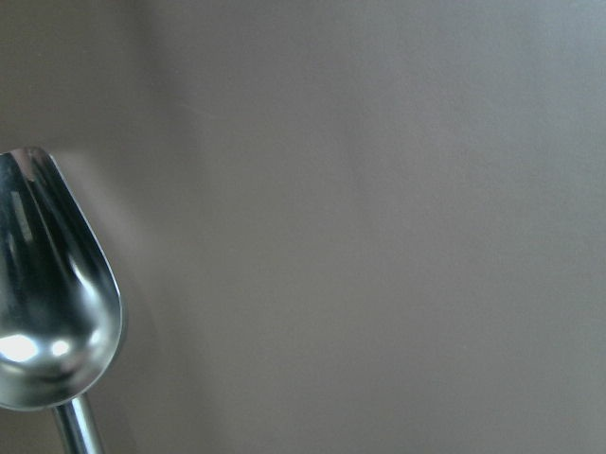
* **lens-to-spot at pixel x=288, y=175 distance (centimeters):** 27.6
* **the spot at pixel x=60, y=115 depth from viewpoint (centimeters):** 25.9
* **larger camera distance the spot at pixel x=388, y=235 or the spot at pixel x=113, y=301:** spot at pixel x=388, y=235
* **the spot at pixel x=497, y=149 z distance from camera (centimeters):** 28.6
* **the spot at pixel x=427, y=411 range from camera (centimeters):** 30.7
